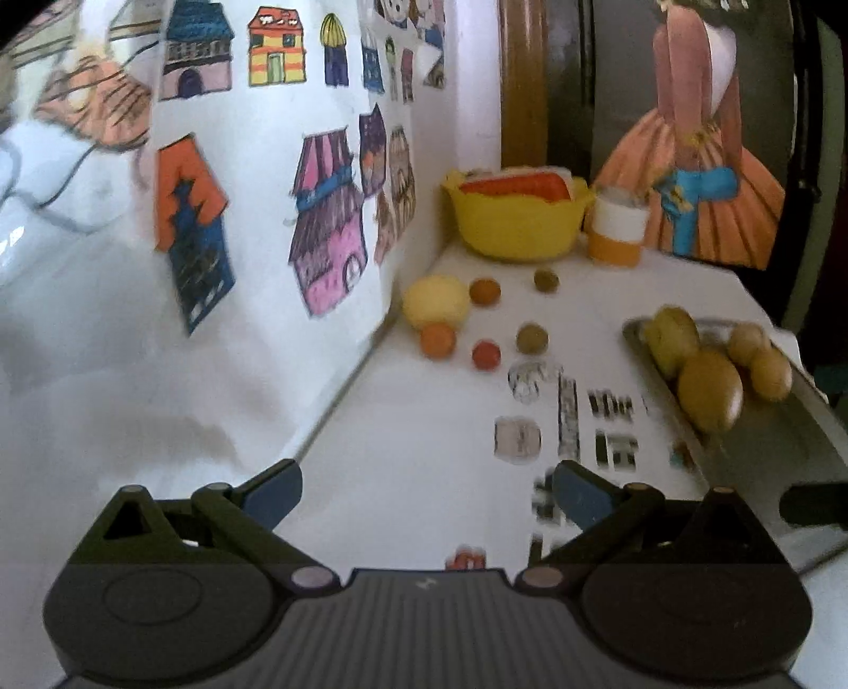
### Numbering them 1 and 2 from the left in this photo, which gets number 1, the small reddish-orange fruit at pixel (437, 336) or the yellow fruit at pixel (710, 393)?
The small reddish-orange fruit

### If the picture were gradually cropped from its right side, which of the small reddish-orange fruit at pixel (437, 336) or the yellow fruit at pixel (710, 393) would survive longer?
The small reddish-orange fruit

